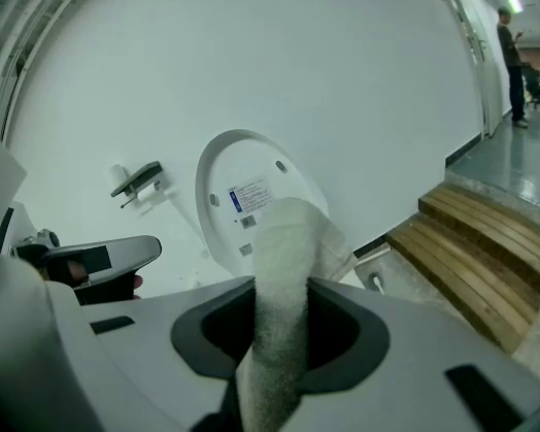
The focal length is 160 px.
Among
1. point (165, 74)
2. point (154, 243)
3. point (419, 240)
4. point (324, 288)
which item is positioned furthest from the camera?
point (419, 240)

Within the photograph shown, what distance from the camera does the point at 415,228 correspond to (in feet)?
2.60

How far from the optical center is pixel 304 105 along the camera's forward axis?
56.1 cm

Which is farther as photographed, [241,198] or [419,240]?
[419,240]

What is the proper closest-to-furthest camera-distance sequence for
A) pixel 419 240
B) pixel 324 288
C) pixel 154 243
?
pixel 324 288 < pixel 154 243 < pixel 419 240

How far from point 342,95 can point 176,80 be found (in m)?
0.74

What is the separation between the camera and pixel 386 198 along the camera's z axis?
2.612ft

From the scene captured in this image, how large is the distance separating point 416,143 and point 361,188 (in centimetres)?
49.7

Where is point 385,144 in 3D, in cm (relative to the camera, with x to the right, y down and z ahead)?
(61.9, -37.4, 65.5)

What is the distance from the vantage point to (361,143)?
0.65 meters

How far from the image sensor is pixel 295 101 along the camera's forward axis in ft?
1.81

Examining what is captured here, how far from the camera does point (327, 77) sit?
506 mm

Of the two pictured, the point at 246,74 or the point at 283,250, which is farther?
the point at 246,74

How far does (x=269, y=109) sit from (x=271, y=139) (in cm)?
22.7

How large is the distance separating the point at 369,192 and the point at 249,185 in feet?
2.19

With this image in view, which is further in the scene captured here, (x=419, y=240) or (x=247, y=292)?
(x=419, y=240)

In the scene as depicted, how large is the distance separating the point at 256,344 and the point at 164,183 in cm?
78.4

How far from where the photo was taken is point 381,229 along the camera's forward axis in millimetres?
893

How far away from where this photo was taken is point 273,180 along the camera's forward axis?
0.53m

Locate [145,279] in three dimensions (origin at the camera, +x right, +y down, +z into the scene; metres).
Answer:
(-0.868, 0.458, 0.915)

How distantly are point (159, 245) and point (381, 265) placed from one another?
3.583 ft

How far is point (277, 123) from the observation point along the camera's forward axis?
0.59 m

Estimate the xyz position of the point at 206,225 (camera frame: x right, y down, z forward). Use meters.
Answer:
(-0.218, 0.034, 0.523)
